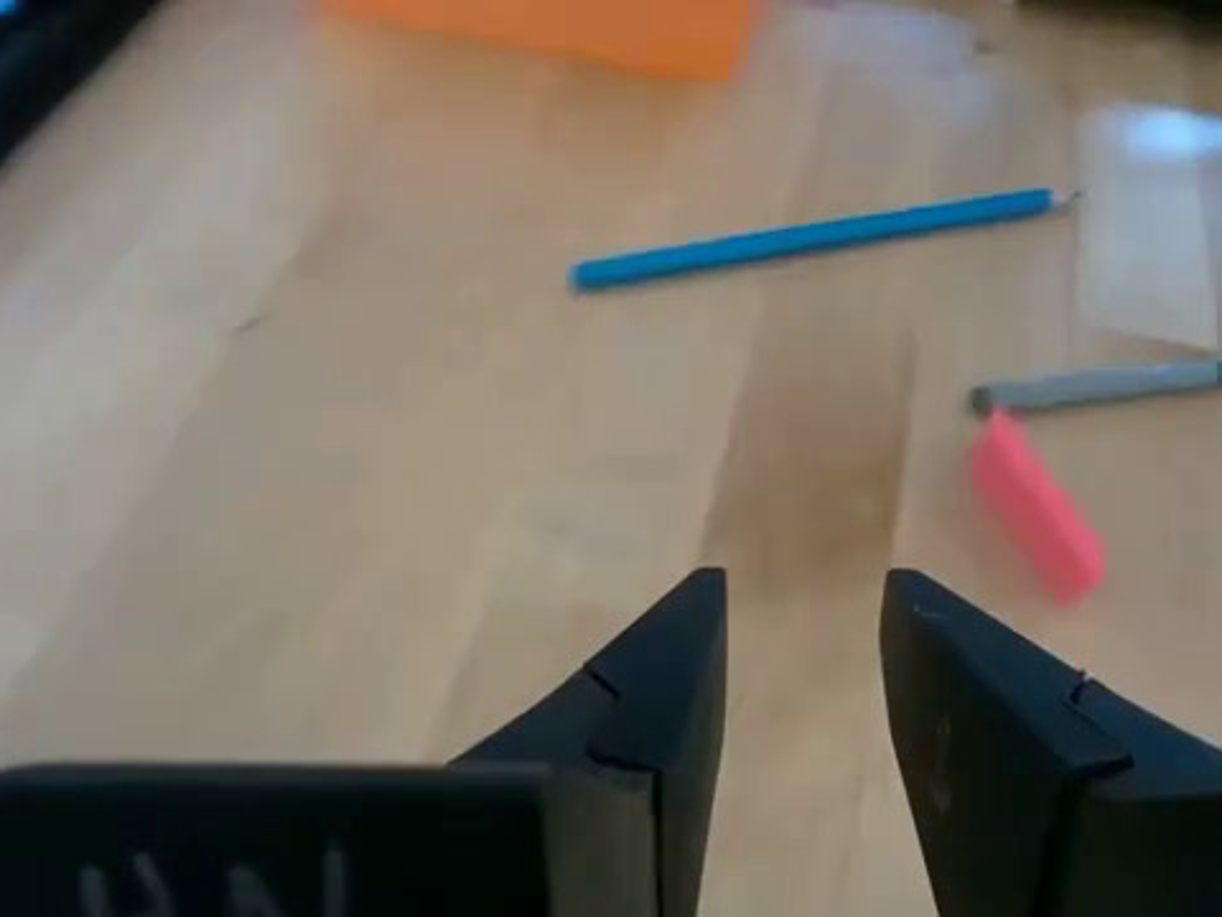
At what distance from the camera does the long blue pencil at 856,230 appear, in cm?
I'd estimate 25.6 centimetres.
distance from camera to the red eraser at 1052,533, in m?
Estimated at 0.211 metres.
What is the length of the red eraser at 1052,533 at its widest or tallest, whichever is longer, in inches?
around 1.9 inches
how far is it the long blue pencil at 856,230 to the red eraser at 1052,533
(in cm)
Around 11.0 centimetres, point to point.
